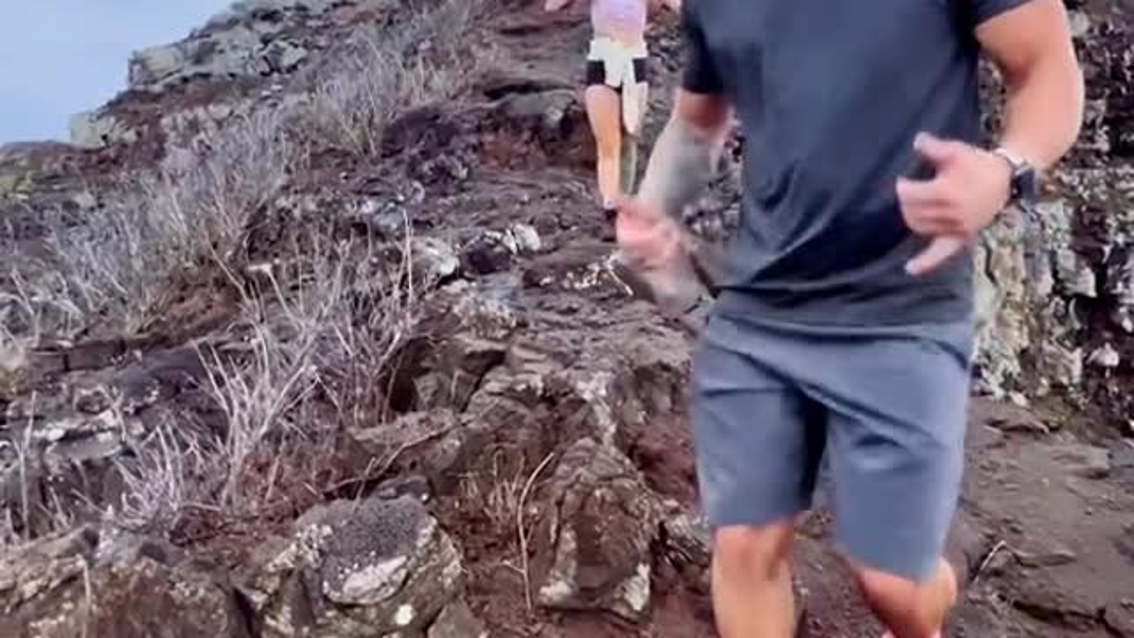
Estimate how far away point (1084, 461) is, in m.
5.633
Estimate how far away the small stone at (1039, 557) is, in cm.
479.7
